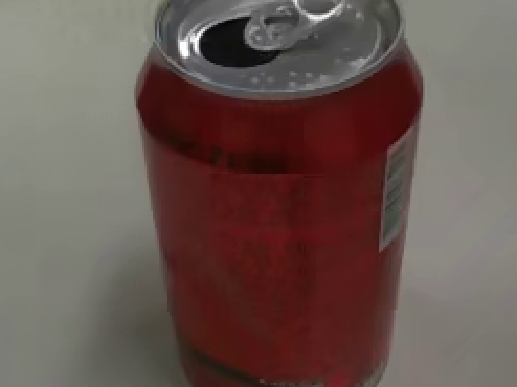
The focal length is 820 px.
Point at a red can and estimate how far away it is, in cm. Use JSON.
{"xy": [281, 137], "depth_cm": 16.7}
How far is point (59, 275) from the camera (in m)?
0.294
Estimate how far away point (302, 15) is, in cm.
18.4
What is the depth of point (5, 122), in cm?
35.9
